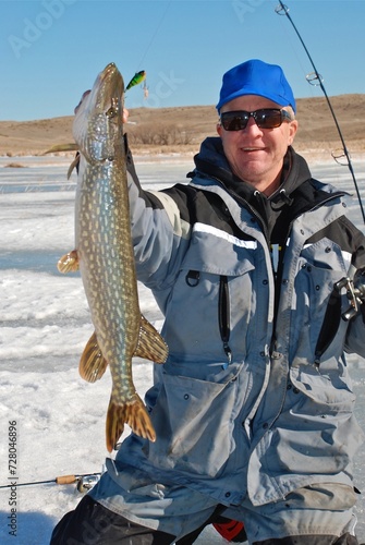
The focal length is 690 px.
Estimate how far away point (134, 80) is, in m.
2.352
